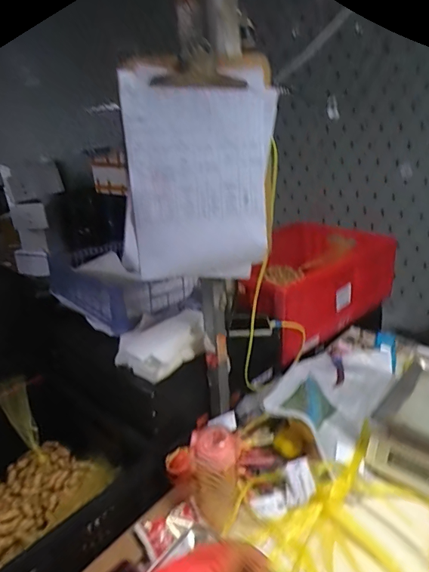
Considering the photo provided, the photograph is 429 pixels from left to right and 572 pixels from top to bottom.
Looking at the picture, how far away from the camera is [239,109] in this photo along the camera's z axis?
60.0 centimetres

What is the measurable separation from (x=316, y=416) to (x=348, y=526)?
0.19 m

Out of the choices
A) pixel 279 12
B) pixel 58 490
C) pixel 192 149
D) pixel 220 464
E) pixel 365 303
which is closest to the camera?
pixel 192 149

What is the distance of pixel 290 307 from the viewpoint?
1045 mm

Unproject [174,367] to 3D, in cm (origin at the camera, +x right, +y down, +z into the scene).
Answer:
(-7.4, 15.2, 79.4)

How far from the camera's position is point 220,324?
2.612ft

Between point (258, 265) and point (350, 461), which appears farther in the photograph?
point (350, 461)

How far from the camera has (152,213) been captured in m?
0.60

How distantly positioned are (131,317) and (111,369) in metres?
0.42

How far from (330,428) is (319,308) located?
374 millimetres

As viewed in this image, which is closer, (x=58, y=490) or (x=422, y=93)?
(x=58, y=490)

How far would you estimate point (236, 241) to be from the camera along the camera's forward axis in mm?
681

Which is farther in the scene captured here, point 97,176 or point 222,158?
point 97,176

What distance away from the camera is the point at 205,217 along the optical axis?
2.093ft

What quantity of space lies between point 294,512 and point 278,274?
814 millimetres

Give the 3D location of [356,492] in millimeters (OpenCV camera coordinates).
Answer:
(258, 376, 771)

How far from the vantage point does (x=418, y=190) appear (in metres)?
2.27

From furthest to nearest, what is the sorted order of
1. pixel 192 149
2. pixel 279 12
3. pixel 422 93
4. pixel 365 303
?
pixel 422 93 → pixel 365 303 → pixel 279 12 → pixel 192 149

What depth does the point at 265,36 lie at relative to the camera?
80.5 centimetres

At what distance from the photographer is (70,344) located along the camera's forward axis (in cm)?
117.7

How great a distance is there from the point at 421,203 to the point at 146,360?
2.07 meters

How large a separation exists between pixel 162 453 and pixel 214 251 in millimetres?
389

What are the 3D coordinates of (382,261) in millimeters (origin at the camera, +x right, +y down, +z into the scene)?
(512, -75, 1292)
